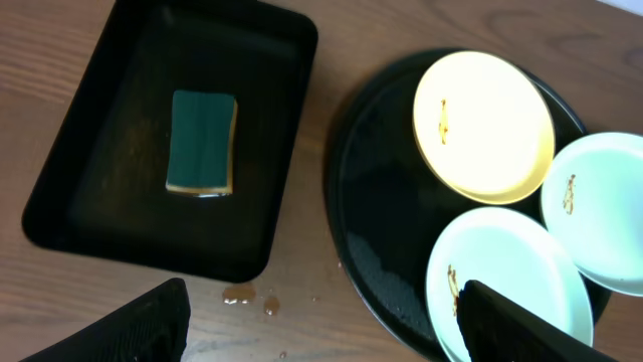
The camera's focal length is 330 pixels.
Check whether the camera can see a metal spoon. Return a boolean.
false
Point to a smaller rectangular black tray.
(100,201)
